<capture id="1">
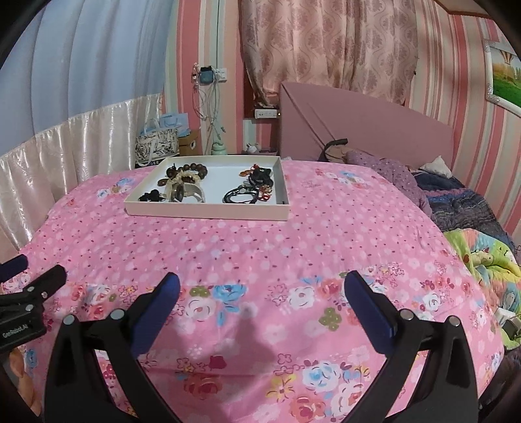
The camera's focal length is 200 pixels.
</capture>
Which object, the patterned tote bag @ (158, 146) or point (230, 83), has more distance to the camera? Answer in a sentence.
It's point (230, 83).

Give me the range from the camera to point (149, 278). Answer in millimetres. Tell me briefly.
Roughly 242 millimetres from the viewpoint.

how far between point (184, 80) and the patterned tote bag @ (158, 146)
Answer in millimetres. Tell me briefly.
Around 564 millimetres, point to point.

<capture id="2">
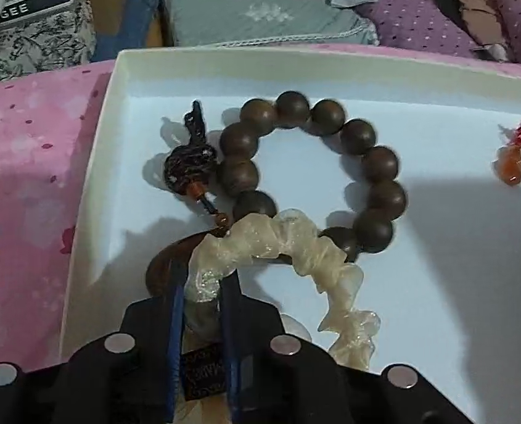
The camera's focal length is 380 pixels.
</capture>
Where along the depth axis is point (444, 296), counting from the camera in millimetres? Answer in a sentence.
It's about 164 millimetres away.

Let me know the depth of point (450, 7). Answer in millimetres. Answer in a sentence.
The camera is 815 millimetres from point (450, 7).

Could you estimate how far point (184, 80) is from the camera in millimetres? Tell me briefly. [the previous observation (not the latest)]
Roughly 1036 millimetres from the viewpoint.

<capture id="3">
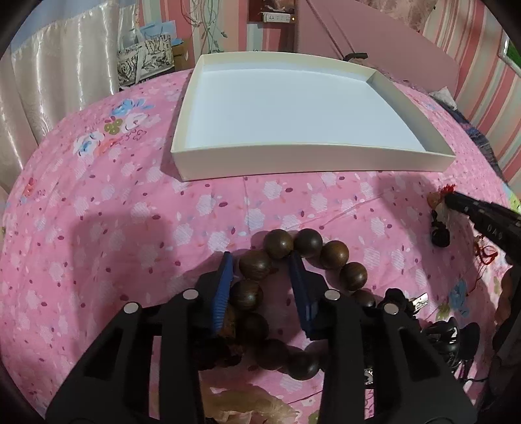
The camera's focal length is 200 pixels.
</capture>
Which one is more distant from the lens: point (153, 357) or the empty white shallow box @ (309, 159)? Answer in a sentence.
The empty white shallow box @ (309, 159), it's more distant.

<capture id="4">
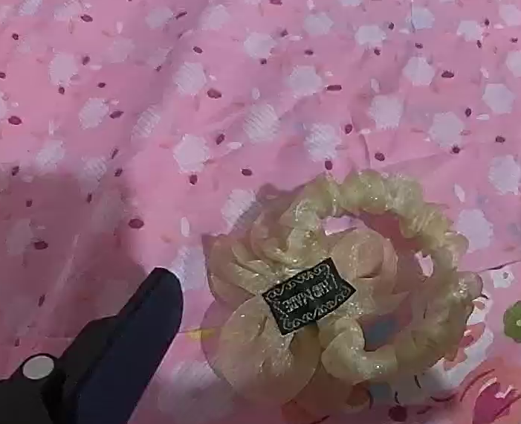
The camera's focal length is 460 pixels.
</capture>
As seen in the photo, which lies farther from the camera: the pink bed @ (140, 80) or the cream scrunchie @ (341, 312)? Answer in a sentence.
It's the pink bed.

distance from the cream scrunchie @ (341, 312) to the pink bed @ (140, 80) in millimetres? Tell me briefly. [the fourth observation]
134 millimetres

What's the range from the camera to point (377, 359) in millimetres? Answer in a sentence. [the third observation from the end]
I'd estimate 148 millimetres.

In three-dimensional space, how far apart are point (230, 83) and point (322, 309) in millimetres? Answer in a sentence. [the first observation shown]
I get 1324 millimetres.

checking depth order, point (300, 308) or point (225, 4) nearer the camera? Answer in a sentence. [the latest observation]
That's point (300, 308).

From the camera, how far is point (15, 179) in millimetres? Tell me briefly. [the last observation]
185 millimetres.

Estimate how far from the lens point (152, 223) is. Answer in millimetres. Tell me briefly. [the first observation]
Depth: 341 millimetres.

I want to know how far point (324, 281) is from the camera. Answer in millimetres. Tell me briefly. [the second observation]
121 millimetres or so.

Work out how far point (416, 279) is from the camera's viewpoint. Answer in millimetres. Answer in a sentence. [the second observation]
It's 167 millimetres away.

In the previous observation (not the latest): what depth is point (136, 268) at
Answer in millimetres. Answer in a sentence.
It's 114 millimetres away.

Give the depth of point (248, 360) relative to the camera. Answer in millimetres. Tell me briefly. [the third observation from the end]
Close to 77 millimetres.

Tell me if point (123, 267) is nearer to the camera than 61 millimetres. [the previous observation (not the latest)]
Nope

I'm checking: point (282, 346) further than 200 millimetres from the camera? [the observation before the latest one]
Nope

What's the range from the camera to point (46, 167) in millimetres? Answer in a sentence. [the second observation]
That's 171 millimetres.

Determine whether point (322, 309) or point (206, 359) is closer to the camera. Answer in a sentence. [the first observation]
Point (206, 359) is closer to the camera.

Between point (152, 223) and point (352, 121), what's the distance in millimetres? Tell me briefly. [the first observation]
roughly 1372 millimetres

